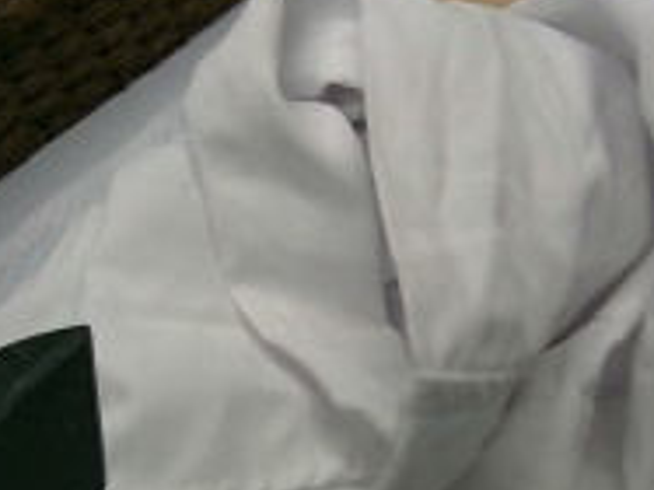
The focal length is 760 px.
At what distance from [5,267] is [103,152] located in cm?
8.0

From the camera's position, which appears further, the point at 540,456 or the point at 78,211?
the point at 78,211

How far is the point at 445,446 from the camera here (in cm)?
15.3

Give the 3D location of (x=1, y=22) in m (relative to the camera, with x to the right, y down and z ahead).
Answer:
(-0.130, -0.089, 0.319)

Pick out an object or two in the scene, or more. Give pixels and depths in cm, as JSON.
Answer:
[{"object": "cloth", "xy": [456, 292], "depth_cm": 16.1}]

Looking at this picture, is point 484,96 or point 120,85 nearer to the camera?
point 484,96

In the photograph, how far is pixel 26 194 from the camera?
0.325 metres

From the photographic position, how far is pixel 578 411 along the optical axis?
0.589 ft

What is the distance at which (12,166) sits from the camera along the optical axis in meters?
0.340

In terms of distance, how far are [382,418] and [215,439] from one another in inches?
1.44

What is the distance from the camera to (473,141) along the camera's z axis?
181 mm

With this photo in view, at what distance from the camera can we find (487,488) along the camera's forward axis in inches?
6.68

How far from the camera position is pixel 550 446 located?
0.174 metres

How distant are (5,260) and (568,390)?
21.0 centimetres

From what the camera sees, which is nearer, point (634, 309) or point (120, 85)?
point (634, 309)

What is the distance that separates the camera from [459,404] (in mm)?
152

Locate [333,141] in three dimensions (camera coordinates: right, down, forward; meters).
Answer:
(0.002, -0.024, 0.184)

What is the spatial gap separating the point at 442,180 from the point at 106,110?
0.244 meters
